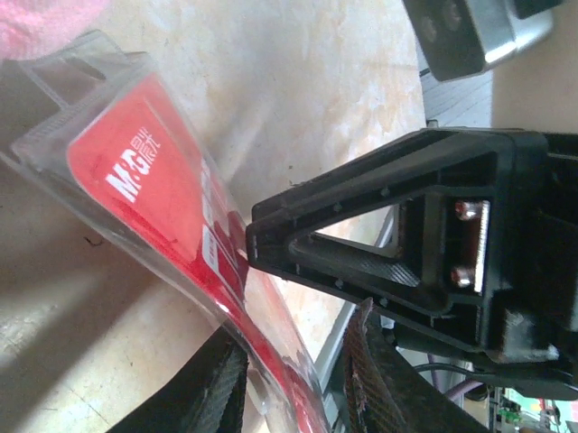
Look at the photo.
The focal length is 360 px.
For the log: distance between the surface at <136, 55> and the surface at <246, 56>? Use a full sentence.
The segment joining the surface at <136, 55> and the surface at <246, 56> has a length of 2.0 inches.
Estimate the distance from the camera to the surface at <136, 55>. Use a full sentence.
Relative to the camera, the surface at <136, 55> sits at a depth of 4.2 inches.
Depth reading at the surface at <277, 146>? Use a full sentence.
Along the camera's viewing axis, the surface at <277, 146> is 6.6 inches out.
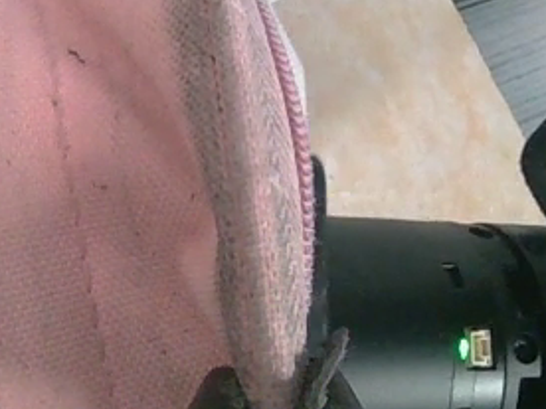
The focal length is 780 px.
For the log: distance between the surface at <364, 338> and the surface at <374, 147>? Use a full sentence.
The segment joining the surface at <364, 338> and the surface at <374, 147> has a length of 14.4 inches.
Estimate the distance from the camera to the surface at <430, 42>. Use a full sentence.
Relative to the camera, the surface at <430, 42> sits at a depth of 22.4 inches.
Depth reading at the surface at <491, 344>? Use a full sentence.
Along the camera's viewing axis, the surface at <491, 344> is 5.7 inches out.
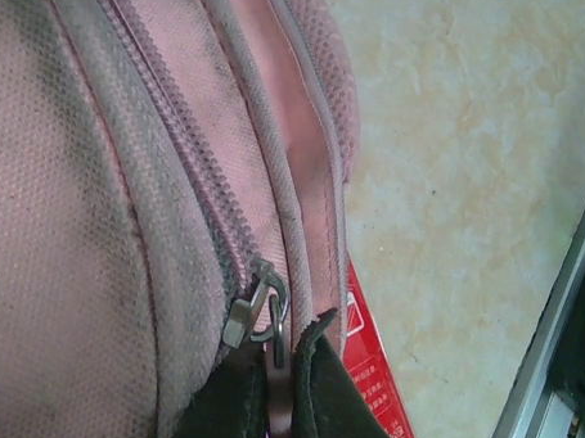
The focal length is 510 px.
For the log: distance between the surface at <426, 122> and the surface at <449, 231>? Use a full sentence.
The segment joining the surface at <426, 122> and the surface at <449, 231> has a length of 2.7 inches.
Estimate the distance from the camera to the surface at <449, 231>. Use a full sentence.
Relative to the camera, the surface at <449, 231> sits at a depth of 11.9 inches.
Depth reading at the surface at <116, 102>? Use a full sentence.
Along the camera's viewing axis, the surface at <116, 102> is 3.3 inches out.
